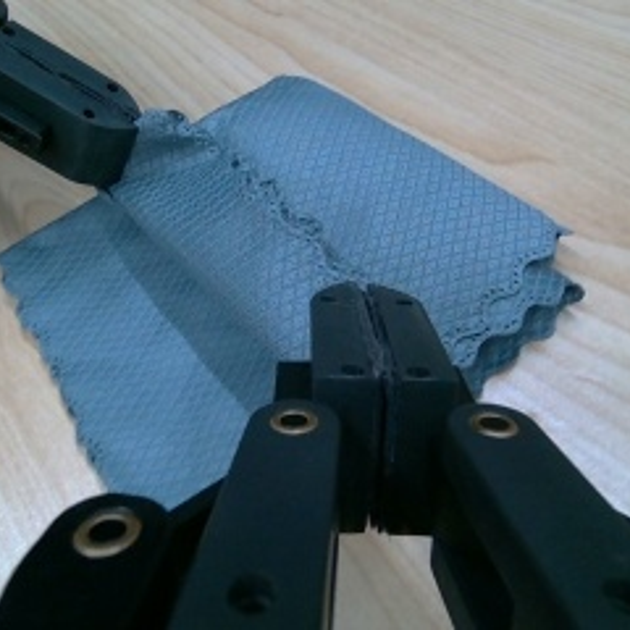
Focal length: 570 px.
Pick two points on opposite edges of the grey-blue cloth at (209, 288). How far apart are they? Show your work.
Physical size ~ 12.4 cm
Opposite edges: (46, 353), (483, 181)
Size in pixels = sqrt((483 - 46)**2 + (353 - 181)**2) = 470 px
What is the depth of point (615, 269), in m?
0.15
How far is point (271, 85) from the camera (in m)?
0.18
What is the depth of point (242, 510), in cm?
5.4
